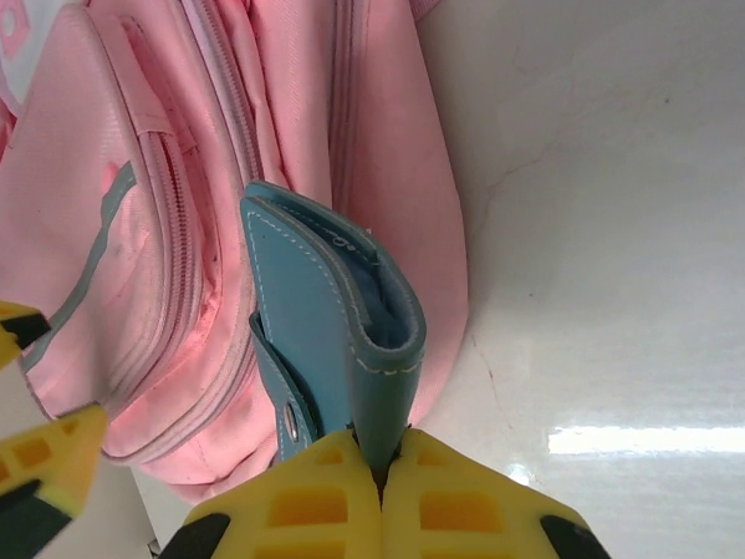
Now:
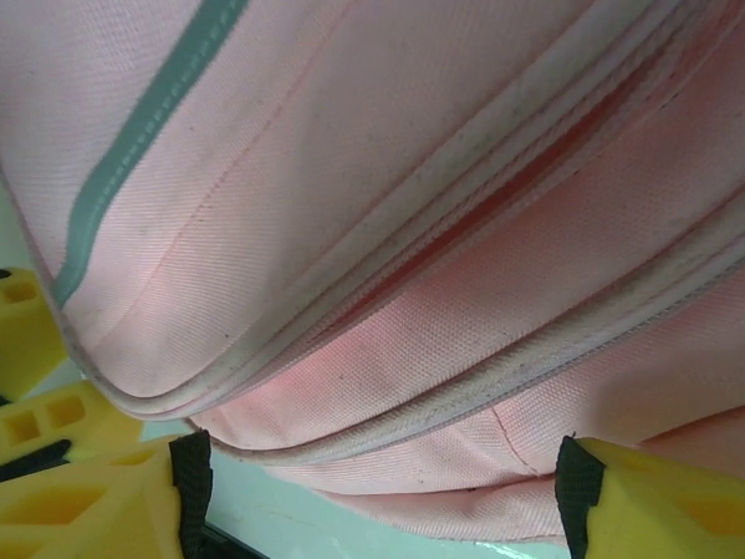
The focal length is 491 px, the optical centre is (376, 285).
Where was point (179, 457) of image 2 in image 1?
on the gripper
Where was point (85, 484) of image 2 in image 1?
on the gripper
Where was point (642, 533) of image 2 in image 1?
on the gripper
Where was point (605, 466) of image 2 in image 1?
on the gripper
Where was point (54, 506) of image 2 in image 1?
on the gripper
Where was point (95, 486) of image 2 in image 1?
on the gripper
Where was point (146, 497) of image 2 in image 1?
on the gripper
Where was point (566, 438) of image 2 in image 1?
on the gripper
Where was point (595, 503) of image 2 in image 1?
on the gripper
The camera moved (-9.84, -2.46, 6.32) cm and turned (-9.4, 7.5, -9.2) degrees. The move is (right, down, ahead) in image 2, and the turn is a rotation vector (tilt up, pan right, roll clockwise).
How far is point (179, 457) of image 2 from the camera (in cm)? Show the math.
In image 1: it moves with the camera, so can't triangulate
Depth: about 8.2 cm
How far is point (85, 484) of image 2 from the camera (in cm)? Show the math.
In image 1: it moves with the camera, so can't triangulate
Depth: about 7.1 cm
